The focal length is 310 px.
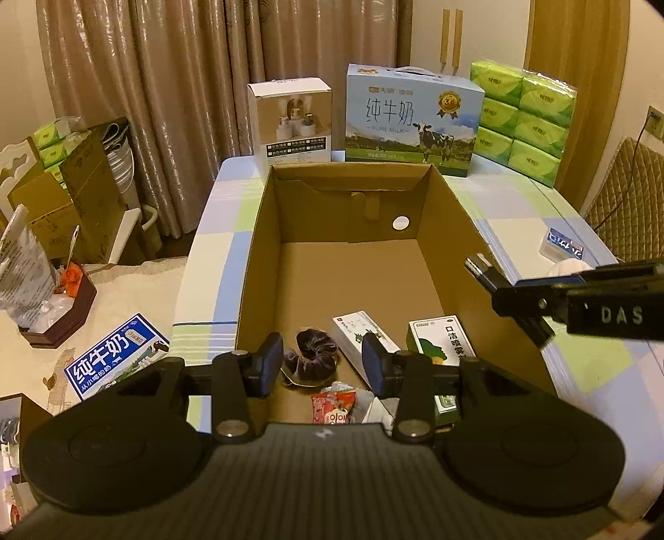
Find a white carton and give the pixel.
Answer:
(357, 337)

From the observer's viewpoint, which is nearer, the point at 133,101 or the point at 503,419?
the point at 503,419

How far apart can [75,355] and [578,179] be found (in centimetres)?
166.5

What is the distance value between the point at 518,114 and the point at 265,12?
1106 millimetres

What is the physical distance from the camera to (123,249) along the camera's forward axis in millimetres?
974

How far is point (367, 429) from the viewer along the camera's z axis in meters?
0.06

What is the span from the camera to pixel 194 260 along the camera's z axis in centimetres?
43.5

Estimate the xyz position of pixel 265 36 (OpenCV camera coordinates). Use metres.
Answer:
(-0.259, -1.003, 1.076)

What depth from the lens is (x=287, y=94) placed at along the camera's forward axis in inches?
17.90

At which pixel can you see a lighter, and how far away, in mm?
(477, 263), 194 mm

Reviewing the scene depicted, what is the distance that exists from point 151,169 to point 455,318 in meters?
1.53

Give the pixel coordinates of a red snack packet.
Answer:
(334, 409)

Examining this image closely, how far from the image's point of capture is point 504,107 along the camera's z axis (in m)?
0.57

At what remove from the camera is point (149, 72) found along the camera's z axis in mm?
1040

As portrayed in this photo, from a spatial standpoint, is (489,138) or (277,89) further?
(489,138)

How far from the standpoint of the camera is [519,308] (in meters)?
0.16

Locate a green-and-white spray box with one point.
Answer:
(441, 340)

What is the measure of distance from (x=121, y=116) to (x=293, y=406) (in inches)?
61.51

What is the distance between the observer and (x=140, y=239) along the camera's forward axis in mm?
1225

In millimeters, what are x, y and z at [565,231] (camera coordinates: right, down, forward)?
(484, -66, 484)

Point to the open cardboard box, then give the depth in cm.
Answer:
(452, 232), 33.3 cm

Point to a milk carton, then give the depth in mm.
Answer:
(411,114), 535 mm

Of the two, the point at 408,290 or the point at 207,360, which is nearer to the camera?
the point at 207,360
